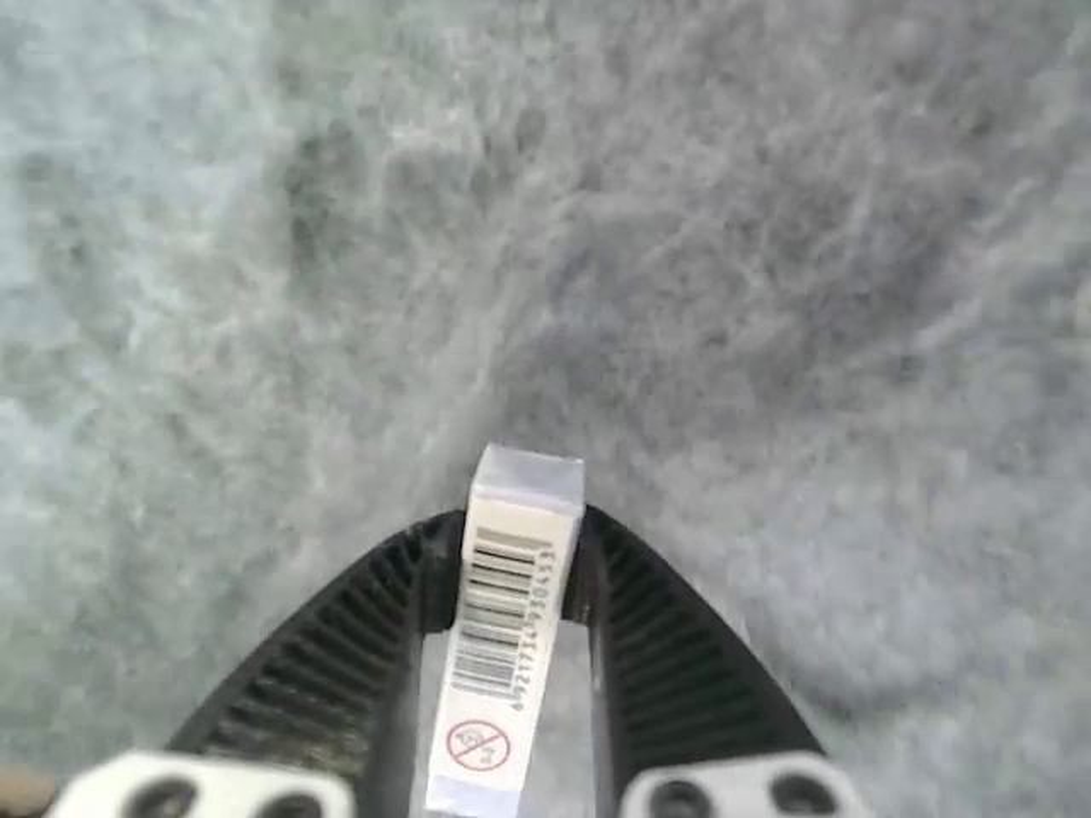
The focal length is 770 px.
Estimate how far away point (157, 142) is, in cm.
12.3
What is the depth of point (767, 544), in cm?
15.4
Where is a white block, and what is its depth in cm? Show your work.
Location: (513, 648)
Endpoints: (452, 626), (553, 644)
Span in the image = sqrt((553 - 452)^2 + (644 - 626)^2) = 103 px
True span: about 1.6 cm
Distance = focal length * true span / span in the image = 770 * 1.6 / 103 = 12.0 cm
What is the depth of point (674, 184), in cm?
12.5
